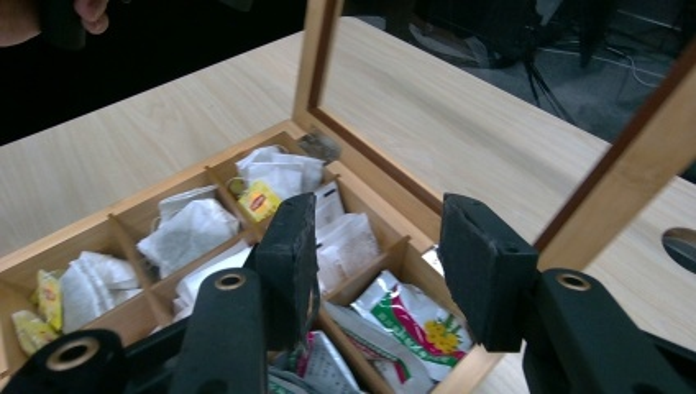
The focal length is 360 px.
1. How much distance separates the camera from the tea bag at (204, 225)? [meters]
Depth: 0.240 meters.
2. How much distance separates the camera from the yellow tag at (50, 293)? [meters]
Depth: 0.214 meters.
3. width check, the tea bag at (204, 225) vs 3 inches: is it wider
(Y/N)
N
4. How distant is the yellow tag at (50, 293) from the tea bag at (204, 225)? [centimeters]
Close to 9.5 centimeters.
